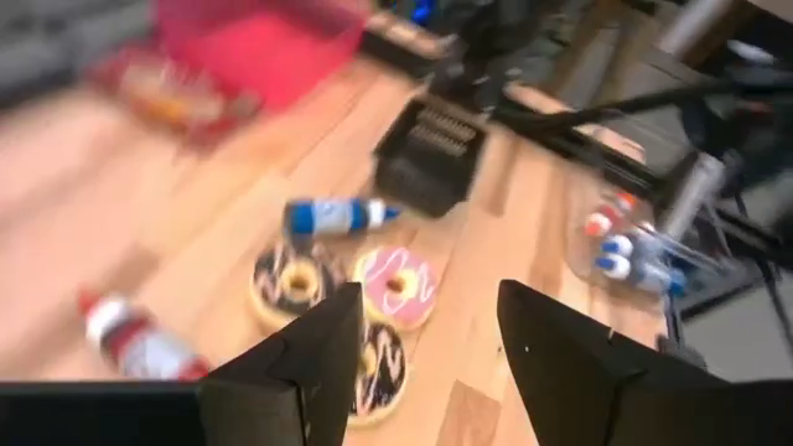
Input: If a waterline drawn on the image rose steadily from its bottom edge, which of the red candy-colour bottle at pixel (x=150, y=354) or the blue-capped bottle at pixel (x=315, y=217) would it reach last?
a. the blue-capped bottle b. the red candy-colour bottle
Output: a
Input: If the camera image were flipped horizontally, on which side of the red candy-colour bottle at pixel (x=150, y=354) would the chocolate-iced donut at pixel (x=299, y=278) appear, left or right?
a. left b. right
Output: a
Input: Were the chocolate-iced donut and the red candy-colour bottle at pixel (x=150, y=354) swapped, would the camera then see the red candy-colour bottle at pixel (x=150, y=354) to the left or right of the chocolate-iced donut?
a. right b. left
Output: a
